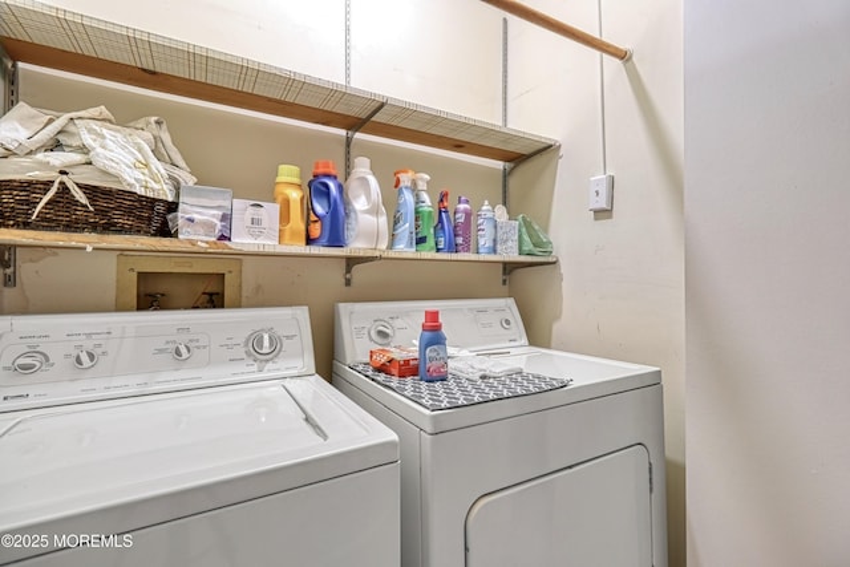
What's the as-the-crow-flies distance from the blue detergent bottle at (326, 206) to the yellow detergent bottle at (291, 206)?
0.3 feet
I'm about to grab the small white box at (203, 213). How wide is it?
0.5 feet
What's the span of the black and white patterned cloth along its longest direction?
1.8 feet
